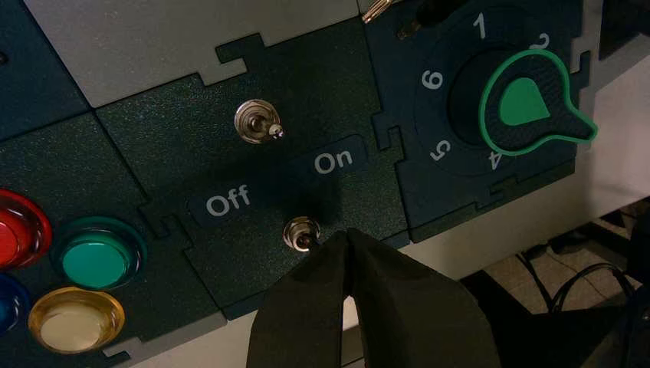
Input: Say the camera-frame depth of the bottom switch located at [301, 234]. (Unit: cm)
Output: Approx. 14.6 centimeters
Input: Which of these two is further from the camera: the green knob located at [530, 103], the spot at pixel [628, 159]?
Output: The spot at pixel [628, 159]
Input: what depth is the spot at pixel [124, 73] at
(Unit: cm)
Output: Approx. 11.0 centimeters
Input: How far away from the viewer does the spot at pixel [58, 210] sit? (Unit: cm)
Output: Approx. 12.0 centimeters
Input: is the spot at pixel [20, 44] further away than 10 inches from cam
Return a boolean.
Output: False
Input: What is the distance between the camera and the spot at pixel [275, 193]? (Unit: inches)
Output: Approx. 5.5 inches
